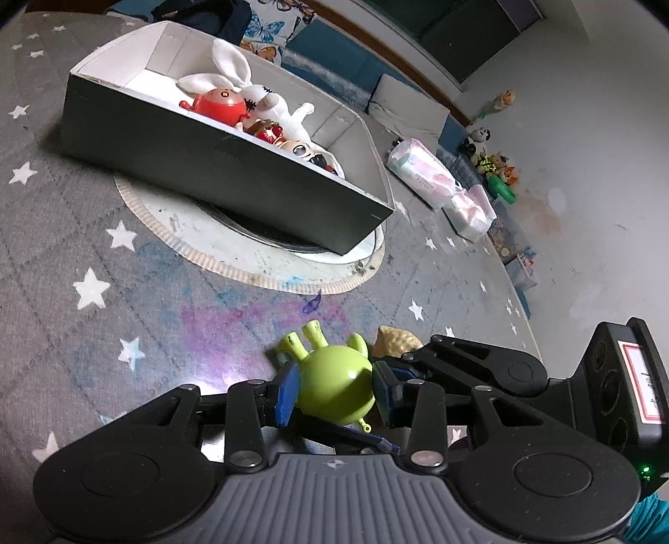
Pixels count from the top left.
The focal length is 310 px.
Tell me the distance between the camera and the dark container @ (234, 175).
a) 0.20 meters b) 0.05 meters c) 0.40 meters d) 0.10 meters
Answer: a
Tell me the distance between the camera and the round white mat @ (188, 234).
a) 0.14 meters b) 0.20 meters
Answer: b
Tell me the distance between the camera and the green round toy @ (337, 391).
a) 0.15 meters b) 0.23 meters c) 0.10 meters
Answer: a
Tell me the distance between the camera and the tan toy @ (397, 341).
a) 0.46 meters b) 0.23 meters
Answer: b
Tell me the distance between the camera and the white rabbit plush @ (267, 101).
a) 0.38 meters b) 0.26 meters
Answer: b
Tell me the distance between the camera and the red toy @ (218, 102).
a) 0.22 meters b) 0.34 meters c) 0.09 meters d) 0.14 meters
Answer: a
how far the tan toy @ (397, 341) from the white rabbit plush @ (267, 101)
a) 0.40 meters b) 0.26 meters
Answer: b
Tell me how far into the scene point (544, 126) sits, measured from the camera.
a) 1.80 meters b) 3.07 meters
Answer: a
